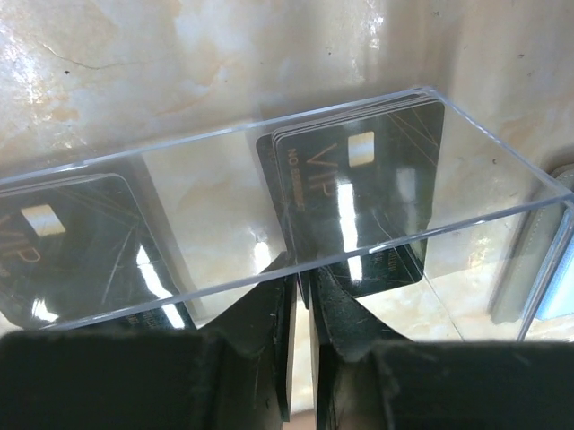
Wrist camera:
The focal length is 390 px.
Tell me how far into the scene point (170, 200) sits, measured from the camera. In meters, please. 0.128 m
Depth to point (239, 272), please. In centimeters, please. 15.2 cm
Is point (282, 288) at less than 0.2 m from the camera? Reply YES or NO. YES
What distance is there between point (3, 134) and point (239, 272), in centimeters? 8.7 cm
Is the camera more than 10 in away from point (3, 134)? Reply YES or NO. NO
